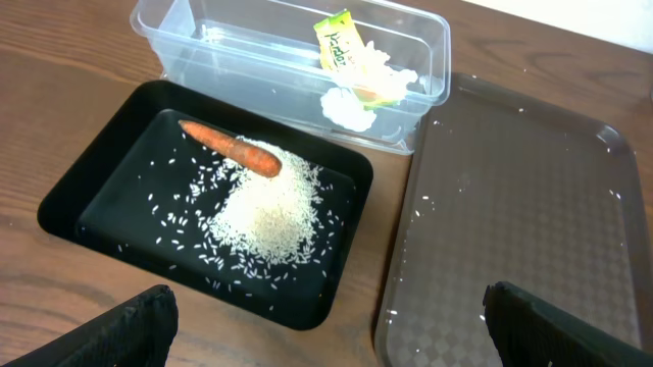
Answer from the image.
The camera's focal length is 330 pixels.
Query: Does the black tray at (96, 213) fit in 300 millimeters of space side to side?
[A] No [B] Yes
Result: B
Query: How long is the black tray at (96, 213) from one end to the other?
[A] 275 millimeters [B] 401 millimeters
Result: A
